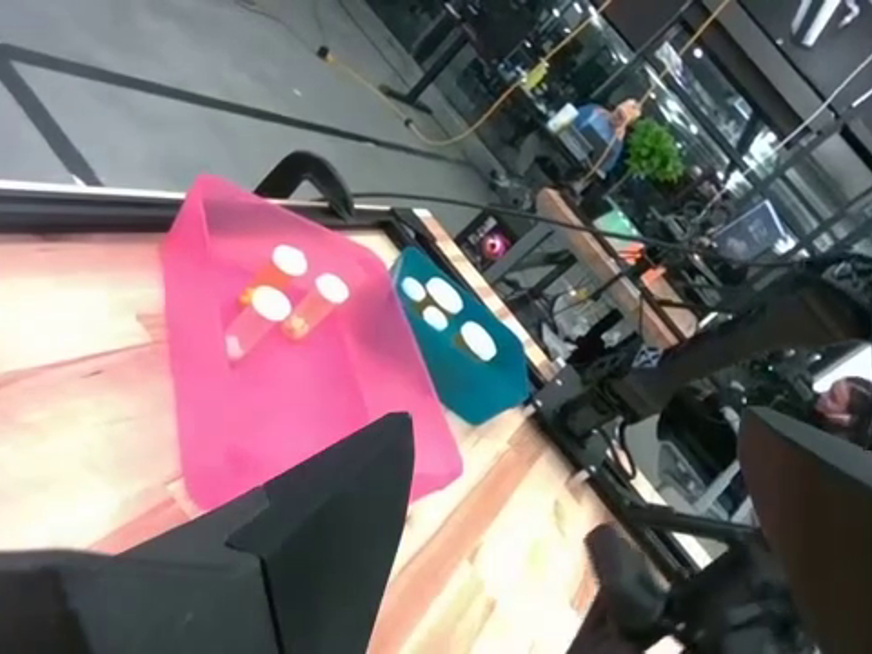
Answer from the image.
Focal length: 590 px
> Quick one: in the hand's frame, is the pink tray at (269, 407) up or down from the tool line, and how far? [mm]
It's 148 mm down.
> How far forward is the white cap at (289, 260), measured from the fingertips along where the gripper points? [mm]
Around 367 mm forward.
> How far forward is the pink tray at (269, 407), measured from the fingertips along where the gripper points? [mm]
Around 298 mm forward.
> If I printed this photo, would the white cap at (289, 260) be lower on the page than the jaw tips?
No.
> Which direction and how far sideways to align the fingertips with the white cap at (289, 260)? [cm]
20 cm to the left.
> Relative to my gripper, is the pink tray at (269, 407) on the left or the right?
Hmm, left.
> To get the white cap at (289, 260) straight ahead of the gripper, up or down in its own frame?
The gripper should go down.
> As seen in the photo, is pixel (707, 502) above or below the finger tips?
Pixel (707, 502) appears below the finger tips in the photo.
